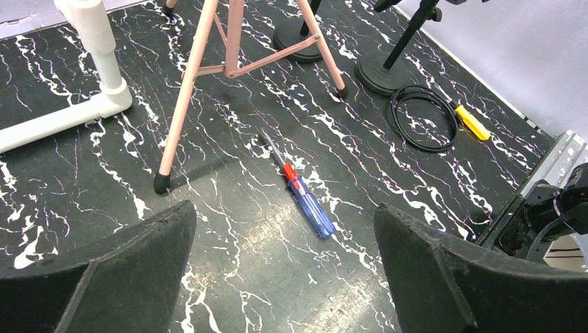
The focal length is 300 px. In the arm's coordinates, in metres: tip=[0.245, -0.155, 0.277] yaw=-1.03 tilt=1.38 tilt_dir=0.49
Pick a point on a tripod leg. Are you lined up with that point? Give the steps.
Tripod leg: pixel (176, 126)
Where the gripper would land, going straight down: (237, 281)
Error right in the image ~ -0.093 m
Error up in the image ~ 0.162 m
Image right, in the arm's axes = (cos(yaw), sin(yaw)) = (cos(-1.03), sin(-1.03)) = (0.515, -0.857)
Image up, in the arm's axes = (-sin(yaw), cos(yaw)) = (0.857, 0.515)
Move = error right * image right + error up * image up = -0.093 * (0.515, -0.857) + 0.162 * (0.857, 0.515) = (0.091, 0.163) m
Goal = tip + move = (0.245, -0.155) + (0.091, 0.163) = (0.336, 0.008) m
Length of the move = sqrt(0.091**2 + 0.163**2) = 0.187 m
Lined up (within 0.02 m)? 0.187 >= 0.02, so no
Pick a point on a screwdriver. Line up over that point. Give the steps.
Screwdriver: pixel (321, 222)
Where the gripper would land, going straight down: (237, 281)
Error right in the image ~ 0.109 m
Error up in the image ~ 0.079 m
Image right, in the arm's axes = (cos(yaw), sin(yaw)) = (cos(-1.03), sin(-1.03)) = (0.515, -0.857)
Image up, in the arm's axes = (-sin(yaw), cos(yaw)) = (0.857, 0.515)
Move = error right * image right + error up * image up = 0.109 * (0.515, -0.857) + 0.079 * (0.857, 0.515) = (0.124, -0.053) m
Goal = tip + move = (0.245, -0.155) + (0.124, -0.053) = (0.369, -0.208) m
Length of the move = sqrt(0.124**2 + (-0.053)**2) = 0.135 m
Lined up to begin with (within 0.02 m)? 0.135 >= 0.02, so no
